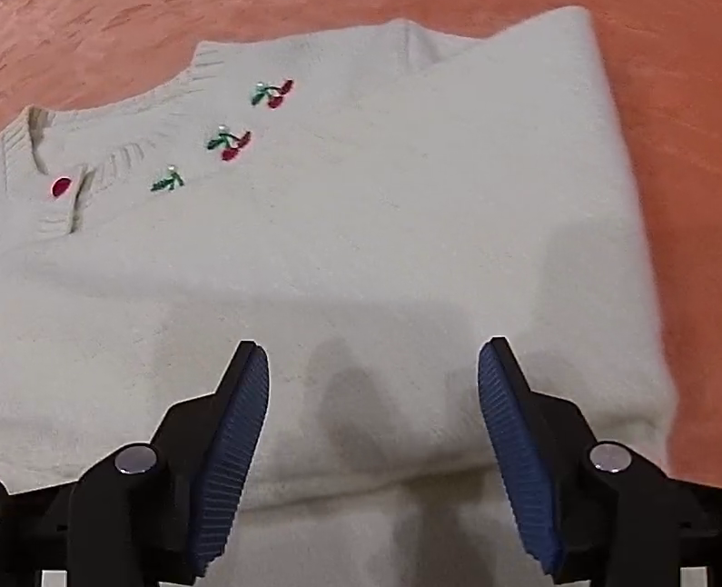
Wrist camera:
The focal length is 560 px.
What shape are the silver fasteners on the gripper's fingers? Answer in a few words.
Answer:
Round, like discs
Find the real distance, not the image one, between the spot at (106, 90) and the cream cherry sweater at (281, 253). No need to be exact. Reply in plain English.
Answer:
The 3D distance between the spot at (106, 90) and the cream cherry sweater at (281, 253) comes to 25 cm.
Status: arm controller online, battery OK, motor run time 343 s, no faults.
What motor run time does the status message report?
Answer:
The reported motor run time is 343 s.
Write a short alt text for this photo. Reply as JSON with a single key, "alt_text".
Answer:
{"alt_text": "An open robot gripper with blue ribbed pads above a cream knit sweater with embroidered cherries, lying on an orange-red surface."}
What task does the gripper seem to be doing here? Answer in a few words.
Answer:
Folding a garment
Is the spot at (106, 90) in front of the spot at (682, 83), as seen from the camera?
Answer:
No.
